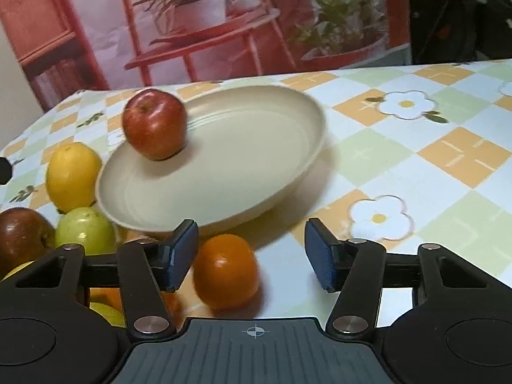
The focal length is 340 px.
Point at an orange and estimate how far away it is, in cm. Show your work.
Location: (225, 264)
Edge pixels: (193, 276), (258, 266)
Apparent span = sqrt((258 - 193)**2 + (276 - 266)**2) = 66 px
Physical span ~ 3.3 cm
Distance from the camera = focal length * physical span / apparent span = 340 * 3.3 / 66 = 17.0 cm
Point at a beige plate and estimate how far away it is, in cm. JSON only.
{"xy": [256, 139], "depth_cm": 29.5}
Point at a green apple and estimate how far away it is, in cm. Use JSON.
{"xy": [87, 227], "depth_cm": 19.6}
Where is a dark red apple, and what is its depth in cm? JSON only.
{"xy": [19, 235], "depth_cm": 18.0}
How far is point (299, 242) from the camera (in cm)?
19.5
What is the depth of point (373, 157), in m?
0.24
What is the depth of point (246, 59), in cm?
97.0
